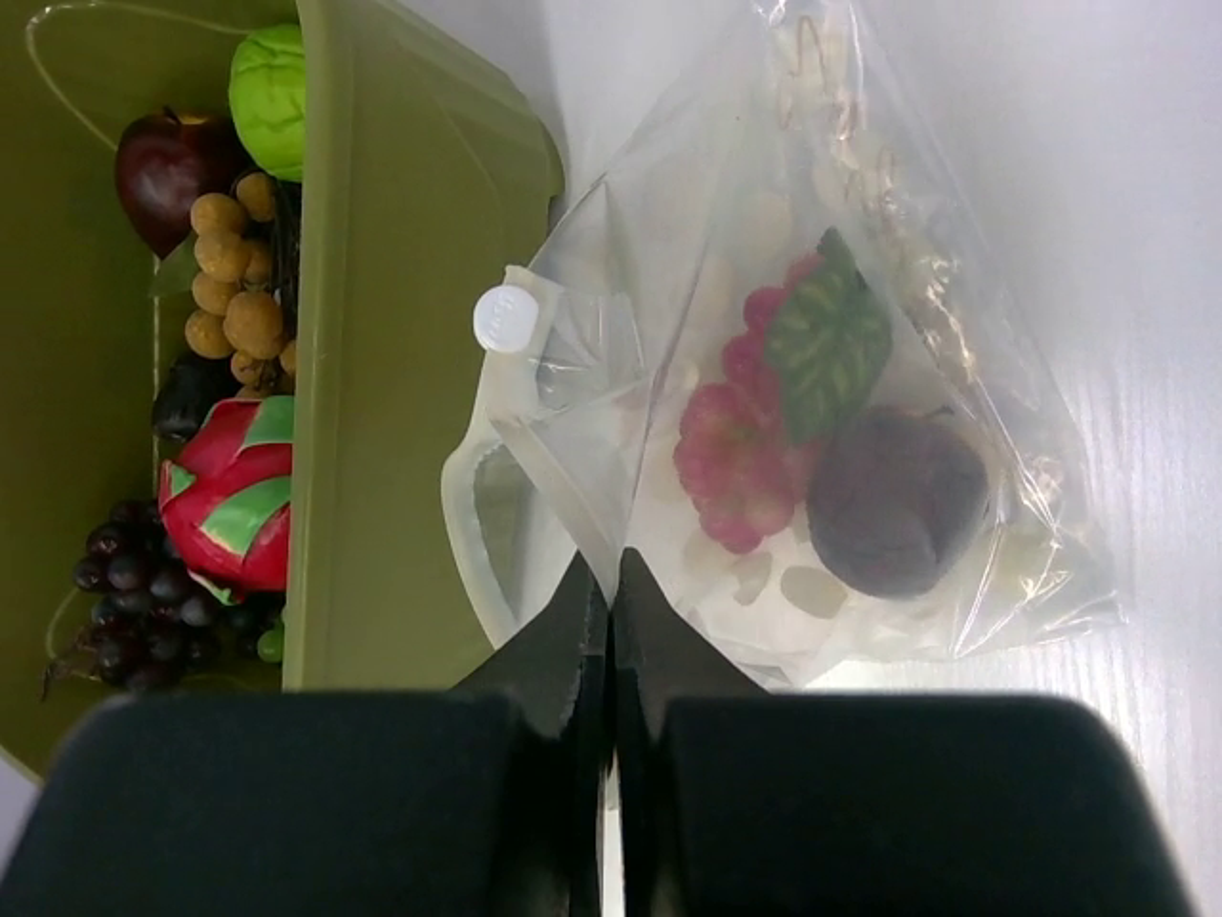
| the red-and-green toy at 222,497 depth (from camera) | 32.7 centimetres |
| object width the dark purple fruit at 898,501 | 6.2 centimetres |
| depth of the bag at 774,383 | 30.9 centimetres |
